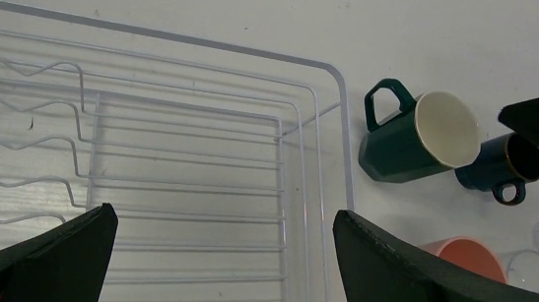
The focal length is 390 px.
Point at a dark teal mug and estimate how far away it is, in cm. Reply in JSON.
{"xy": [438, 123], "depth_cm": 41.2}
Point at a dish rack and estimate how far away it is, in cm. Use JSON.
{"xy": [184, 131], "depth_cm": 40.9}
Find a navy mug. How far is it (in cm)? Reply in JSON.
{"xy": [498, 162], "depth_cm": 45.8}
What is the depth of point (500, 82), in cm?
59.9
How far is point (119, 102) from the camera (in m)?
0.393
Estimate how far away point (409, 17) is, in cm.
56.7
